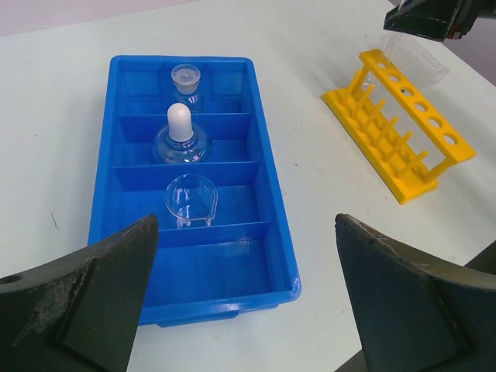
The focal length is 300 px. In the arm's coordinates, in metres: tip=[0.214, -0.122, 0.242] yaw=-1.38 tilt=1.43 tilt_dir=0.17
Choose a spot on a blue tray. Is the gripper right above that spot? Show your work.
Blue tray: at (226, 269)
Going straight down, the gripper lands at: (224, 309)
Gap right in the image ≈ 0.000 m
Gap up in the image ≈ 0.045 m
Image right, in the arm's axes = (cos(yaw), sin(yaw)) = (cos(-1.38), sin(-1.38)) = (0.190, -0.982)
Image up, in the arm's axes = (-sin(yaw), cos(yaw)) = (0.982, 0.190)
Move = gap right × image right + gap up × image up = 0.000 × (0.190, -0.982) + 0.045 × (0.982, 0.190) = (0.044, 0.009) m
Target = tip + move = (0.214, -0.122) + (0.044, 0.009) = (0.258, -0.113) m
Distance to move = √(0.044² + 0.009²) = 0.045 m
Lined up (within 0.02 m)? 0.045 ≥ 0.02, so no
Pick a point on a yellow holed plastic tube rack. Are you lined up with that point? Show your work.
Yellow holed plastic tube rack: at (400, 167)
Going straight down, the gripper lands at: (224, 309)
Gap right in the image ≈ 0.267 m
Gap up in the image ≈ 0.212 m
Image right, in the arm's axes = (cos(yaw), sin(yaw)) = (cos(-1.38), sin(-1.38)) = (0.190, -0.982)
Image up, in the arm's axes = (-sin(yaw), cos(yaw)) = (0.982, 0.190)
Move = gap right × image right + gap up × image up = 0.267 × (0.190, -0.982) + 0.212 × (0.982, 0.190) = (0.259, -0.222) m
Target = tip + move = (0.214, -0.122) + (0.259, -0.222) = (0.473, -0.344) m
Distance to move = √(0.259² + (-0.222)²) = 0.341 m
Lined up (within 0.02 m)? 0.341 ≥ 0.02, so no
